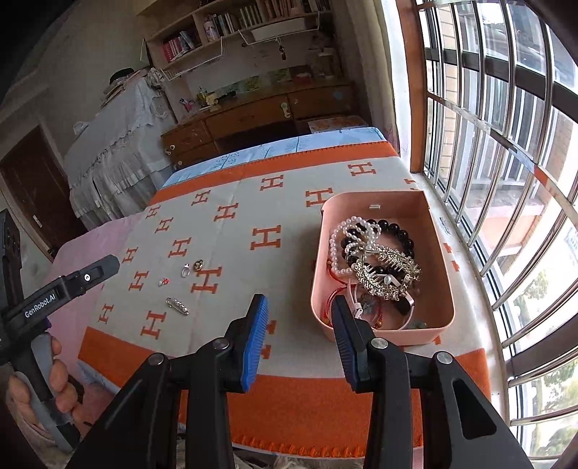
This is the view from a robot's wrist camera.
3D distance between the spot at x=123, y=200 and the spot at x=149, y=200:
267 mm
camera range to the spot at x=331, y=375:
183 mm
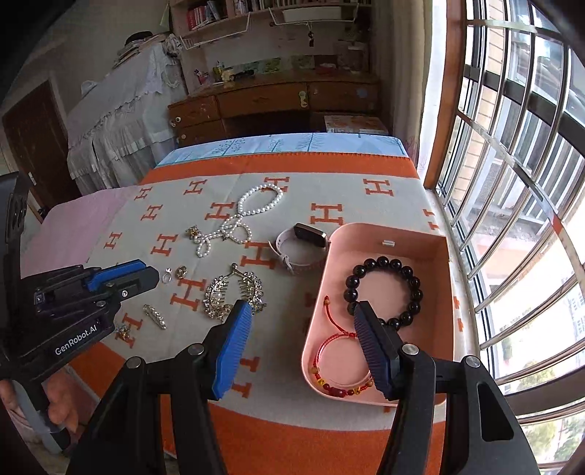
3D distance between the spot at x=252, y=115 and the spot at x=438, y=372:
1310 mm
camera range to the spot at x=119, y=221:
389 mm
